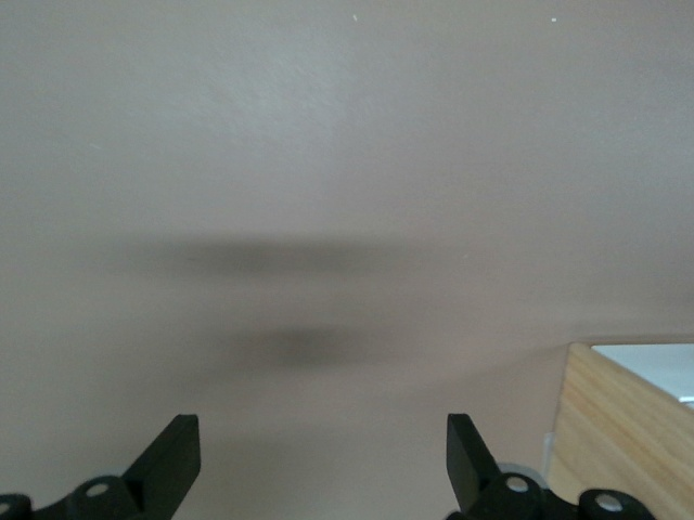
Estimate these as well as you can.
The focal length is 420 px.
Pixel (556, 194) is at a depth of 37.8 centimeters.
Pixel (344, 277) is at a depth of 36.8 centimeters.
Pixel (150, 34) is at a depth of 30.0 centimeters.
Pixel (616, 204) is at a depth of 39.1 centimeters.
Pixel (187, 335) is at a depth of 35.8 centimeters.
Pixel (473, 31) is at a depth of 33.1 centimeters.
